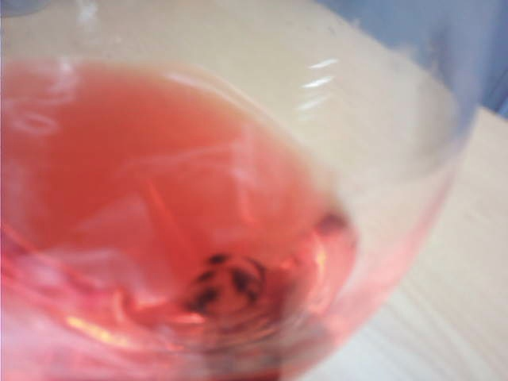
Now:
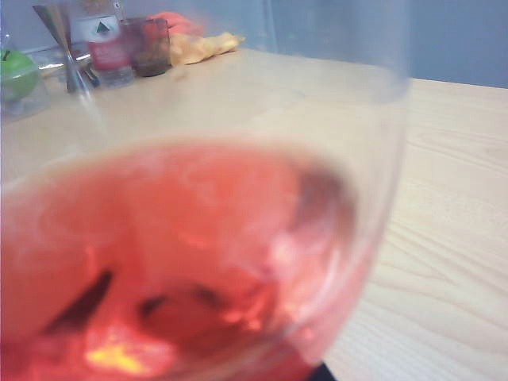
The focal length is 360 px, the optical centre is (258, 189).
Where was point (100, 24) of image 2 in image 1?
out of view
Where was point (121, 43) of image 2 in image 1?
out of view
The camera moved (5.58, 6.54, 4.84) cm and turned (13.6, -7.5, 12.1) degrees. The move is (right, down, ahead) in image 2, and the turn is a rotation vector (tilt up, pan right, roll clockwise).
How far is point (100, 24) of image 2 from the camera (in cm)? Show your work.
In image 1: out of view, so can't triangulate
Depth by eye ≈ 64.4 cm
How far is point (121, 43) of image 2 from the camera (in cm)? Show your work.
In image 1: out of view, so can't triangulate
Depth by eye ≈ 68.2 cm
